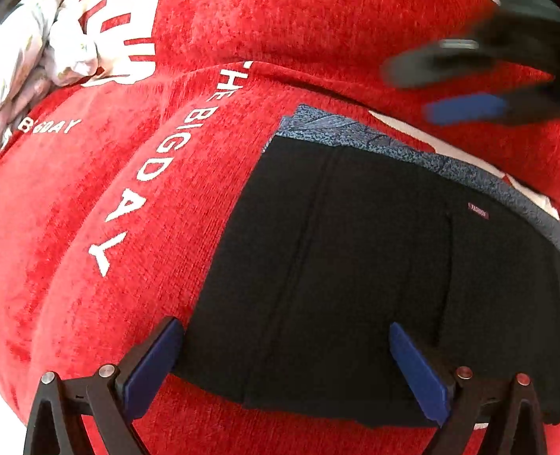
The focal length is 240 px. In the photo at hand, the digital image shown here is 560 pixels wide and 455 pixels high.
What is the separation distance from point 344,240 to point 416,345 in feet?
0.211

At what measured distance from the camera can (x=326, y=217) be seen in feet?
0.427

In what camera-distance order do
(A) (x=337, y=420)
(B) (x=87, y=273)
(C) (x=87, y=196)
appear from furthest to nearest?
(C) (x=87, y=196), (B) (x=87, y=273), (A) (x=337, y=420)

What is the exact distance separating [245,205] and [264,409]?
0.357ft

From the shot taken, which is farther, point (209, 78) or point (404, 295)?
point (209, 78)

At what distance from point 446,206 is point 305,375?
0.134 meters

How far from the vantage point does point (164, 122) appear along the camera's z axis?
0.739 ft

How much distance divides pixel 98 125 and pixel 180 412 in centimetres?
30.2

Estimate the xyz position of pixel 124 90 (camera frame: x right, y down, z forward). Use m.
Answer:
(-0.217, -0.199, 0.250)

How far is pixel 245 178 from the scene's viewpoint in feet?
0.513

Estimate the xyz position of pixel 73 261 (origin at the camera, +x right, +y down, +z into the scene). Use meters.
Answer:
(-0.147, 0.020, 0.126)

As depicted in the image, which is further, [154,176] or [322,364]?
[154,176]

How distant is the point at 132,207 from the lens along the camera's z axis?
148 millimetres

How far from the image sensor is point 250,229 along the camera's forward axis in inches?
5.14

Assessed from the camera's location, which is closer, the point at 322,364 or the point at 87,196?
the point at 322,364

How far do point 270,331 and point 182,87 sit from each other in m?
0.285

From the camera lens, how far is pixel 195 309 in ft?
0.364

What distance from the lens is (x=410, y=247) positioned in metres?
0.119

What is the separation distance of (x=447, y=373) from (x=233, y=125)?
21.6cm

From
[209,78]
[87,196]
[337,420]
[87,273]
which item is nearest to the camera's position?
[337,420]

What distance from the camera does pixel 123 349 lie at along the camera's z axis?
99 mm

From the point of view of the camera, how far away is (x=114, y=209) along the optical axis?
0.488ft

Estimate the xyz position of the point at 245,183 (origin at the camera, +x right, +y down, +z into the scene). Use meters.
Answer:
(-0.022, -0.029, 0.154)
